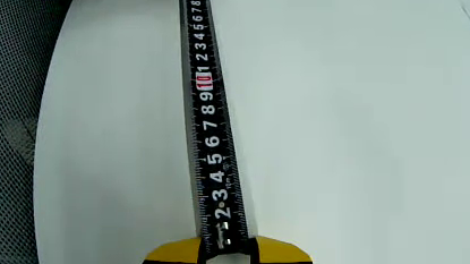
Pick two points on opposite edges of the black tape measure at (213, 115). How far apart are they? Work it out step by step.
Real size ≈ 2.2 cm
Edge pixels: (187, 119), (228, 113)
Apparent size = √((228 - 187)² + (119 - 113)²) = 41 px
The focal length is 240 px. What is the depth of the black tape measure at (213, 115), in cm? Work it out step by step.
Distance = focal length × real size / apparent size = 240 × 2.2 / 41 = 12.9 cm
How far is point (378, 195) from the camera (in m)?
0.130
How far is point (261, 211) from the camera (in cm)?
12.9
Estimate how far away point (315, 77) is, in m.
0.161
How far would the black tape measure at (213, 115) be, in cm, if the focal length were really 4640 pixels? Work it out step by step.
Distance = focal length × real size / apparent size = 4640 × 2.2 / 41 = 249.0 cm
